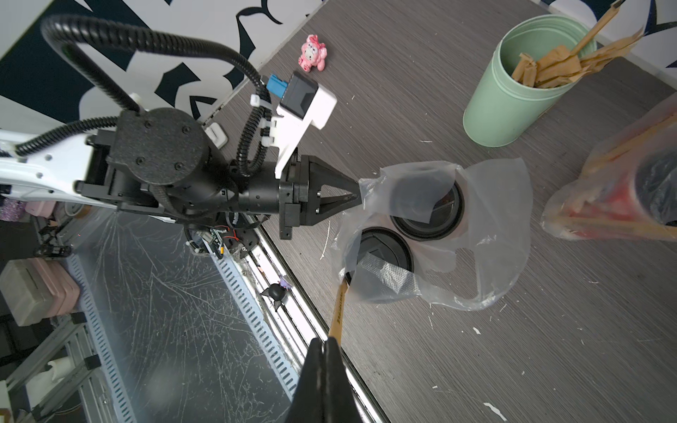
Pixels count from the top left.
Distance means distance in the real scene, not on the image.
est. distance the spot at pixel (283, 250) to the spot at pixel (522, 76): 47 cm
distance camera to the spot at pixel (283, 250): 52 cm
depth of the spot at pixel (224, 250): 55 cm
